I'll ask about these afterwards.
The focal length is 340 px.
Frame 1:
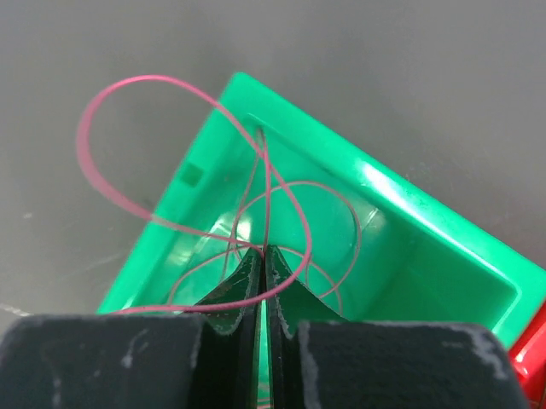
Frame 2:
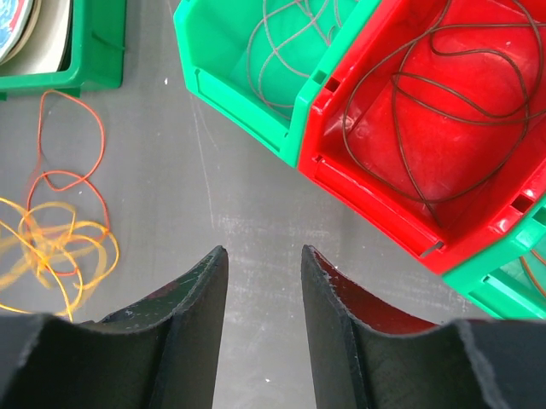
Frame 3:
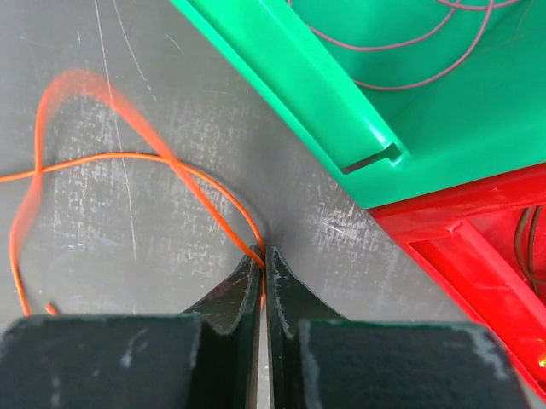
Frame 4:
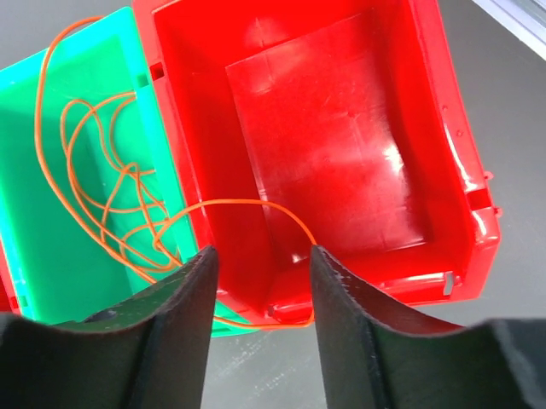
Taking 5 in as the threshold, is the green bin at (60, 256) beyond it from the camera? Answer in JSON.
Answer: {"answer": true}
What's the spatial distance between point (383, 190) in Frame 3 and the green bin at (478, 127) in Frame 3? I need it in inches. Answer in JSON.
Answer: {"answer_in": 1.2}
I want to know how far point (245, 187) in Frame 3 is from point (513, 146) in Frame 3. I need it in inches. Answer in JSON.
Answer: {"answer_in": 3.9}
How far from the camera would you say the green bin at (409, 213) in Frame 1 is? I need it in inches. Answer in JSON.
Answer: {"answer_in": 4.0}
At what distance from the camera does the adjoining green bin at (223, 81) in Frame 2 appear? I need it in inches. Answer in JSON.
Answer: {"answer_in": 10.0}
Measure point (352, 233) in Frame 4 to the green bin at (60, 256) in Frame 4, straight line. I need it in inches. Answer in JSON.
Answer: {"answer_in": 7.6}
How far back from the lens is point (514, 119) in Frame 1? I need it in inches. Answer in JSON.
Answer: {"answer_in": 6.7}
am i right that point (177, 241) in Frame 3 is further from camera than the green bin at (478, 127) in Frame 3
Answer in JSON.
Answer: {"answer": true}
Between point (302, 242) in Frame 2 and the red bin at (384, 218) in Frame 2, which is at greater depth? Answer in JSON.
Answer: {"answer": "point (302, 242) in Frame 2"}
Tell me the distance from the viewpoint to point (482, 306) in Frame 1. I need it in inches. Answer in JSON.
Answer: {"answer_in": 4.5}
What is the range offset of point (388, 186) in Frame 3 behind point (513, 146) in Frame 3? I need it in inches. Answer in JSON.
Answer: {"answer_in": 1.2}
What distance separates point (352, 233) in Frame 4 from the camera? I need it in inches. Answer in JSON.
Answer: {"answer_in": 8.3}
